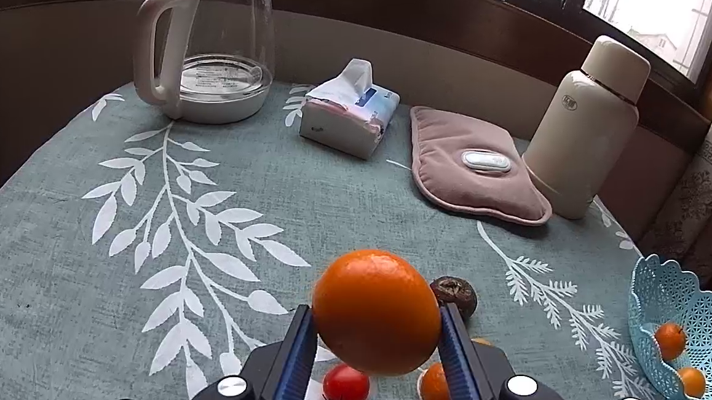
If the dark round fruit at column 450, row 290 drifted to the left in the image, would it gain clearance from the kettle?
A. no
B. yes
Answer: A
Told to pick the object farther left in the photo, which should the robot choose: the kettle or the dark round fruit at column 450, row 290?
A. the dark round fruit
B. the kettle
Answer: B
Someone says the kettle is farther from the camera than the large orange at column 375, row 312. Are they right?
A. no
B. yes
Answer: B
Using a heat-style depth colormap where near is light and far is dark, would the large orange at column 375, row 312 or the kettle be the darker patch? Choose the kettle or the large orange at column 375, row 312.
A. the kettle
B. the large orange
Answer: A
